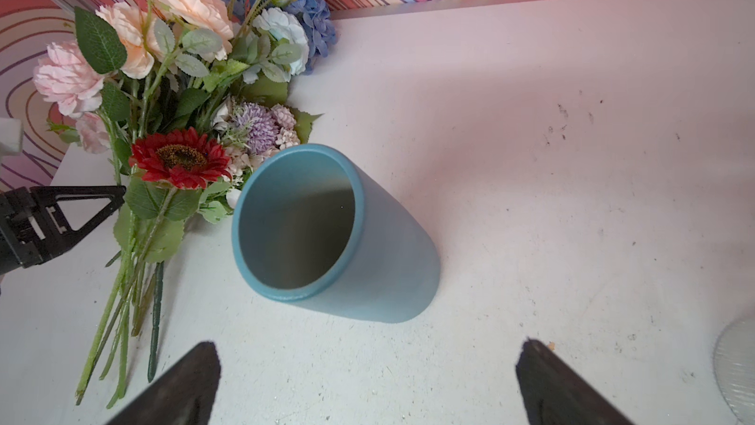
**Suppose a calibration error shifted a marker from the red daisy to the blue vase. In which direction is the shift, left or right?
(A) left
(B) right**
(B) right

**Scanning the camera image from right to left, does the red daisy show up later than the gripper?
(A) yes
(B) no**
(A) yes

**Suppose a lens blur is added that grows stronger with distance from the camera. Which of the blue vase or the red daisy would be less blurred?
(A) the blue vase
(B) the red daisy**
(A) the blue vase

**Does the blue vase fail to be farther from the camera than the red daisy?
(A) yes
(B) no**
(A) yes

